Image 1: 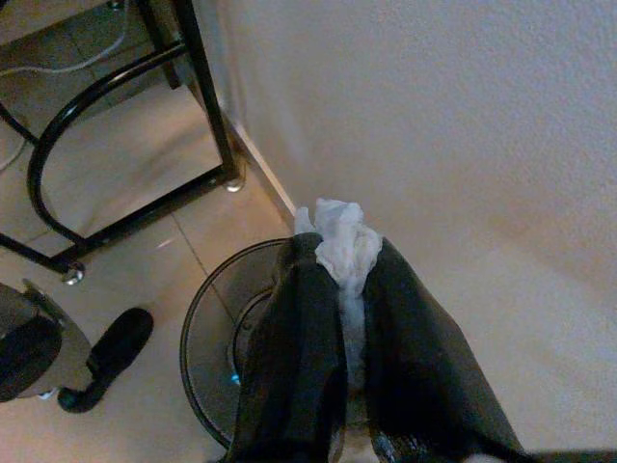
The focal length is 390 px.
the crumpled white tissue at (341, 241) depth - 76 mm
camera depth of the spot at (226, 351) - 572 mm
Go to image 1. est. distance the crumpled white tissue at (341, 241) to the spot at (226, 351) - 542 mm
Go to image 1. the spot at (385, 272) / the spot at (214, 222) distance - 736 mm
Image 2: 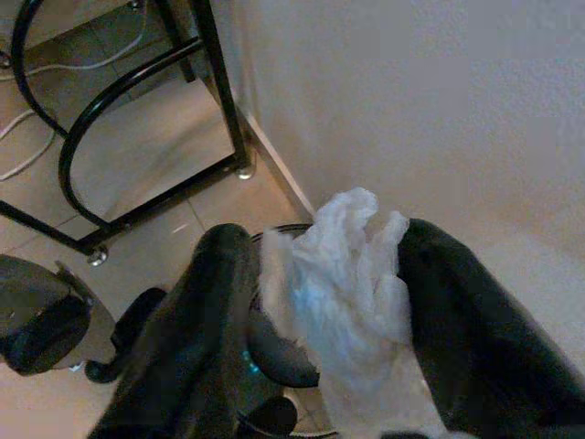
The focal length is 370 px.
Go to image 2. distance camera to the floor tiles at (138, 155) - 770 mm
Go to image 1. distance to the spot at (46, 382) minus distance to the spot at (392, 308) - 350 mm
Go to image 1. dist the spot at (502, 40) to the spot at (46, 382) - 505 mm
